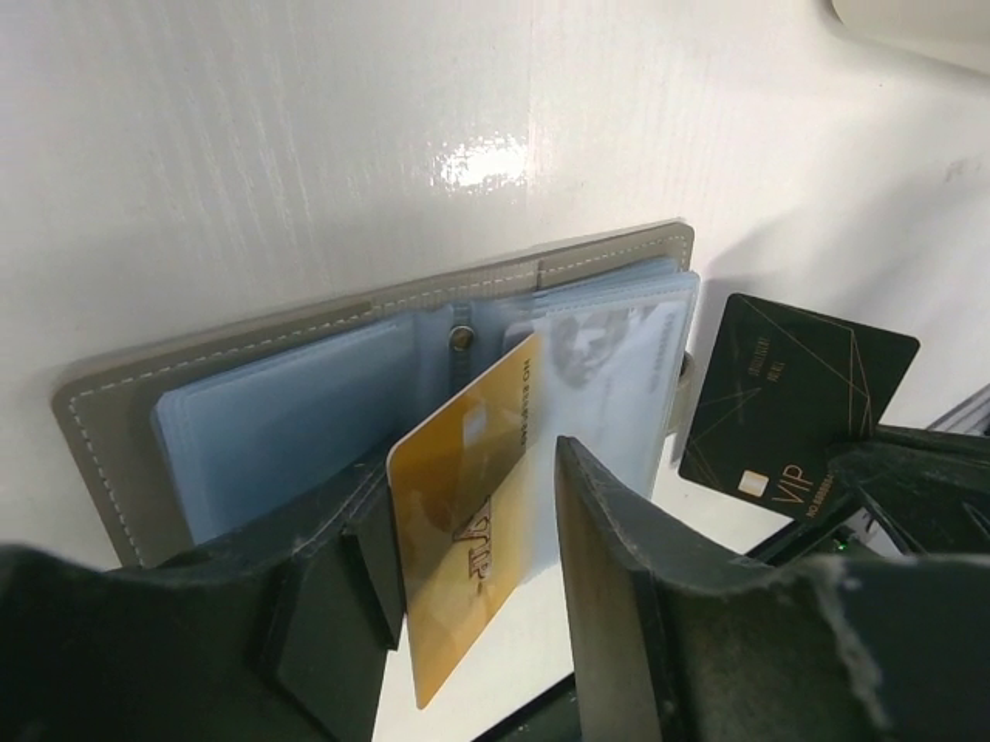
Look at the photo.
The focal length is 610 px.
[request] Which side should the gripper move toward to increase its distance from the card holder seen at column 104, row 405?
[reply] right
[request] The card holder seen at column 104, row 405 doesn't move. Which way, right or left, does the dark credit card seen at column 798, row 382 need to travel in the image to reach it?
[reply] left
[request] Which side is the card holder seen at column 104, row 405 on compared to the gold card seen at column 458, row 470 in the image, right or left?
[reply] left
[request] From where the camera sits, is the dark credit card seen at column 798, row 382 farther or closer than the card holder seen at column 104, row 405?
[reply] farther
